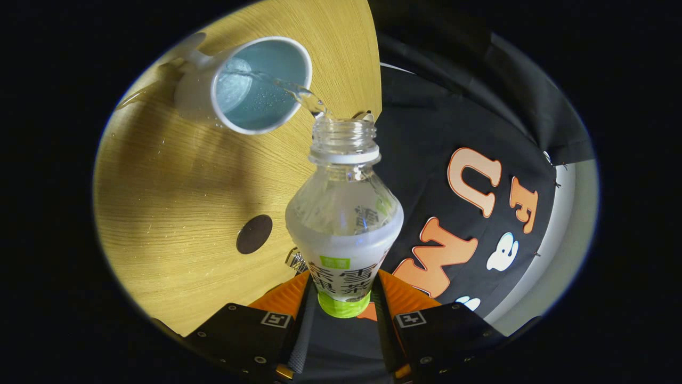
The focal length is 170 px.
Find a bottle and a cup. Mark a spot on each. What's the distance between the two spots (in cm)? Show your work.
Bottle: at (344, 209), depth ~ 7.3 cm
Cup: at (233, 102), depth ~ 11.4 cm
Difference across the image ~ 15.3 cm
Depth difference = 11.4 - 7.3 = 4.1 cm
Straight-line distance = sqrt(difference across the image**2 + depth difference**2) = sqrt(15.3**2 + 4.1**2) = 15.8 cm
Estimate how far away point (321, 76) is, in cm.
22.6
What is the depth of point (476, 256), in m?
0.601
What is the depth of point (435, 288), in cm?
61.3
